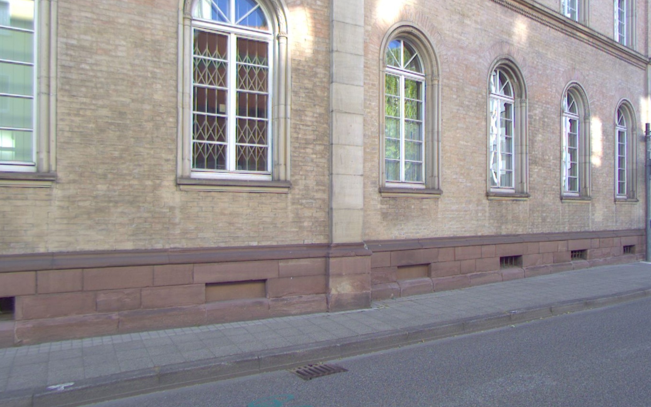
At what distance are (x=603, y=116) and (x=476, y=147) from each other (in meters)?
5.91

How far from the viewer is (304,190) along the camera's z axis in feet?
22.3

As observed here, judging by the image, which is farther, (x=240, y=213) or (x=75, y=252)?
(x=240, y=213)

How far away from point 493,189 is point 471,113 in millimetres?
1612

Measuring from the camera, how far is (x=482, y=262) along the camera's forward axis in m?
9.52

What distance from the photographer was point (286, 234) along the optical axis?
21.9ft

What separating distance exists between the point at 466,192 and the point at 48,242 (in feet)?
23.5

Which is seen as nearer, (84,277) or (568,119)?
(84,277)

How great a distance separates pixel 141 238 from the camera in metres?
5.79

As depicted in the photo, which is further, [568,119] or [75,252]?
[568,119]

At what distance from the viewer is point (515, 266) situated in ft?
33.1

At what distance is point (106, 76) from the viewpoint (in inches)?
221

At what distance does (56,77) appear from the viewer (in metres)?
5.39

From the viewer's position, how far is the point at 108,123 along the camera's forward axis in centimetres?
563

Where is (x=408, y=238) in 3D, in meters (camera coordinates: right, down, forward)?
(1.47, 0.58, 8.29)

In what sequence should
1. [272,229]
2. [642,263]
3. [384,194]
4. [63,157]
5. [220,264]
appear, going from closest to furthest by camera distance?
1. [63,157]
2. [220,264]
3. [272,229]
4. [384,194]
5. [642,263]

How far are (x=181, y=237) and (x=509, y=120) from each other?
25.9 feet

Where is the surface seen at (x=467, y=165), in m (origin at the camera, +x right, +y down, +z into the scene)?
(2.83, -0.74, 9.27)

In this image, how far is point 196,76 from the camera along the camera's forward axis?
6458 mm

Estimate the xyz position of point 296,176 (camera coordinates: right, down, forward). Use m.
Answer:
(-0.42, -0.37, 6.78)

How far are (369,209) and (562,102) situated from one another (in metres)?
7.34

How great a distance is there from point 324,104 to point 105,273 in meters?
3.67

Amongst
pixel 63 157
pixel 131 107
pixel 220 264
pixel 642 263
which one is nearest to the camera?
pixel 63 157
